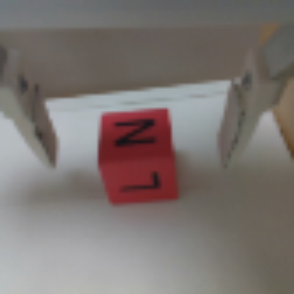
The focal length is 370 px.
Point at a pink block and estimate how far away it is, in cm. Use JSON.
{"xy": [141, 159], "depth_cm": 15.4}
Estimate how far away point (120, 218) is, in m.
0.175
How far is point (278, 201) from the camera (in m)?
0.175
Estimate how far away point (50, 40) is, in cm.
29.8
